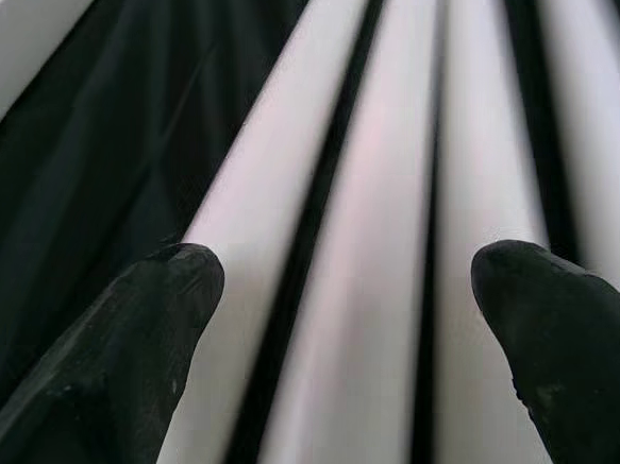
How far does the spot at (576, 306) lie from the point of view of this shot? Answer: Maybe 6.7 cm.
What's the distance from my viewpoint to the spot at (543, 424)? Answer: Approximately 7.7 cm.
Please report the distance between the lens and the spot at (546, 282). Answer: Maybe 7.3 cm.
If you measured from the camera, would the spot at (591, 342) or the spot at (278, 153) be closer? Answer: Should be the spot at (591, 342).
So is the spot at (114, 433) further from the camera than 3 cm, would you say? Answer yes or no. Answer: Yes
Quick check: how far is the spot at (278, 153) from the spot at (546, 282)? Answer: 9.8 cm
